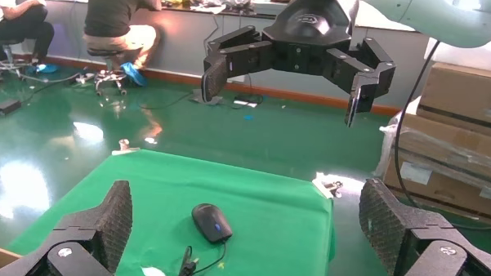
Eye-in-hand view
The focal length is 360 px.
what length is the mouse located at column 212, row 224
9.3 cm

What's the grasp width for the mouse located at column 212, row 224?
5.8 cm

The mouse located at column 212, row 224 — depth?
71.3 cm

